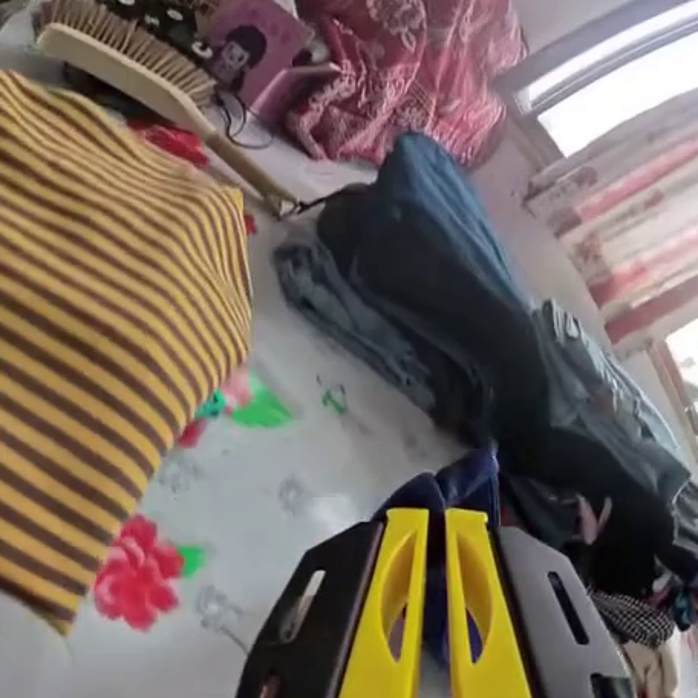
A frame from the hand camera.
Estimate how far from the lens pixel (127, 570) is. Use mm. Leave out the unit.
313
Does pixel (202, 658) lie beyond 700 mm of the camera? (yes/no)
no
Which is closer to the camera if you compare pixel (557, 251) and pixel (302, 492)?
pixel (302, 492)
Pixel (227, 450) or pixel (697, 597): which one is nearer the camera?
pixel (227, 450)
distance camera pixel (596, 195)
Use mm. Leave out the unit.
1573
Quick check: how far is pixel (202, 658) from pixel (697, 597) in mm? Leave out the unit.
861
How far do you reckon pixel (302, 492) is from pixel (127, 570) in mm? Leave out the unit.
220
